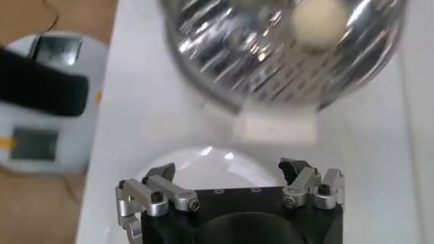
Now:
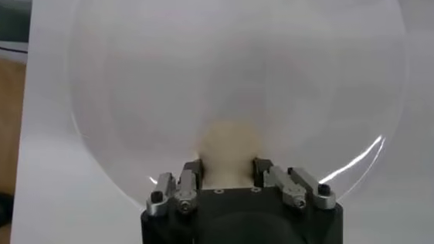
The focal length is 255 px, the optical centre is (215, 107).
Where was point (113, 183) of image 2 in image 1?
out of view
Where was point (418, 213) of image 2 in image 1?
out of view
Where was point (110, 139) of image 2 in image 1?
out of view
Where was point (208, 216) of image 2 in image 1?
on the gripper
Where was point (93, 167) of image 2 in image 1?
out of view
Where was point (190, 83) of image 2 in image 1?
out of view
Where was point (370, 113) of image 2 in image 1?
out of view
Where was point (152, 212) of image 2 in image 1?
on the gripper
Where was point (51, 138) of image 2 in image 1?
out of view
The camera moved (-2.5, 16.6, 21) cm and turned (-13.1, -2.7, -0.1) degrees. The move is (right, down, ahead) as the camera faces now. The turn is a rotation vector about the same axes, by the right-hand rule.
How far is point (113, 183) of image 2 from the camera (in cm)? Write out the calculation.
Match in image 1: out of view, so can't triangulate
Estimated depth: about 23.9 cm
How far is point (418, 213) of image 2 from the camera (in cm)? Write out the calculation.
Match in image 1: out of view, so can't triangulate
Estimated depth: about 25.8 cm
